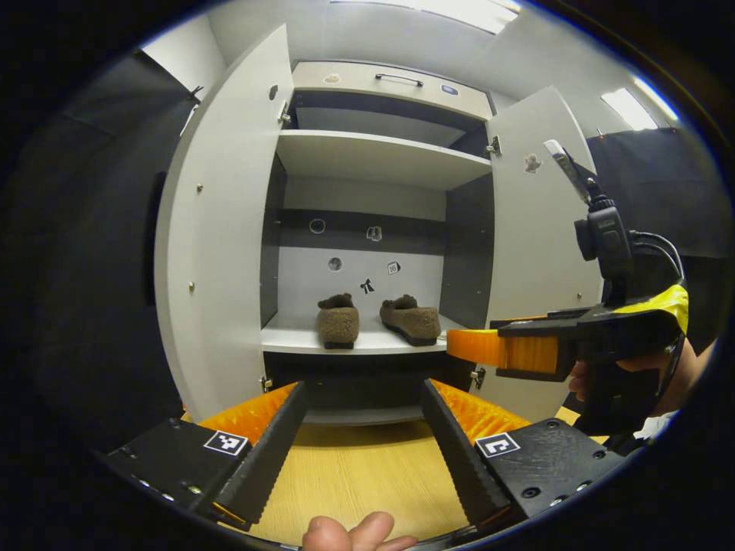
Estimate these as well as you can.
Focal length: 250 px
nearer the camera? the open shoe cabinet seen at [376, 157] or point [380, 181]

the open shoe cabinet seen at [376, 157]

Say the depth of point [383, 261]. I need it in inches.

27.9 in

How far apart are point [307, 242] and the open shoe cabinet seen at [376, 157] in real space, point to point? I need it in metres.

0.318 m

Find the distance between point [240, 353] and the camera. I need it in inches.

12.1 in

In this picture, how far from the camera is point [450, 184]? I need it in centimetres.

64.2 cm

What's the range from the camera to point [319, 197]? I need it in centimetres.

64.8 cm

